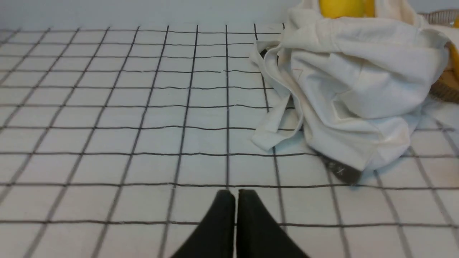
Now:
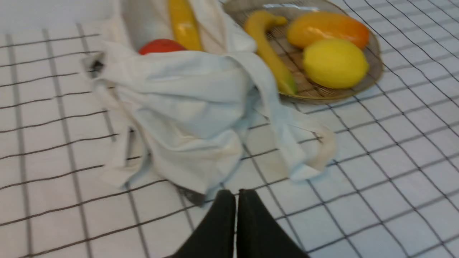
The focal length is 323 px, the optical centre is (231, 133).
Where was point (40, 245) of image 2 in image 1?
[184, 178]
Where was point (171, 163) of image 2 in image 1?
[326, 137]
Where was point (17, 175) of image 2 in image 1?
[180, 120]
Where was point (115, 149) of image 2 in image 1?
[269, 117]
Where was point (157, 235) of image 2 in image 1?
[296, 202]
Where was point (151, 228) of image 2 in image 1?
[291, 193]
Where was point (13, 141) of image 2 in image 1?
[183, 96]
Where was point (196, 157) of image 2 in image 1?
[354, 139]
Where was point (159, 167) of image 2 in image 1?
[313, 138]
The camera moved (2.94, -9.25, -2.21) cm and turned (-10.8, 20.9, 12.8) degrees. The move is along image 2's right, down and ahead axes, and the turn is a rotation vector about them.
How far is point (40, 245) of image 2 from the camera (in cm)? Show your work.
In image 1: (184, 178)
Lens distortion: small
Without the rotation = (184, 178) rotated by (10.8, -20.9, -12.8) degrees = (59, 143)
Parallax in y = 143 - 245 = -102 px
Pixels from centre = 143 - 133 = 10 px
Depth = (focal length * move down - pixels from centre * move ahead) / parallax = (323 * (-9.25) - 10 * (-2.21)) / (-102) = (-2987.75 - (-22.1)) / (-102) = -2965.65 / (-102) = 29.1 cm
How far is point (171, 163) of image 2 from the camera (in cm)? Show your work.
In image 1: (326, 137)
Lens distortion: small
Without the rotation = (326, 137) rotated by (10.8, -20.9, -12.8) degrees = (198, 69)
Parallax in y = 69 - 163 = -94 px
Pixels from centre = 69 - 133 = -64 px
Depth = (focal length * move down - pixels from centre * move ahead) / parallax = (323 * (-9.25) - (-64) * (-2.21)) / (-94) = (-2987.75 - 141.44) / (-94) = -3129.19 / (-94) = 33.3 cm
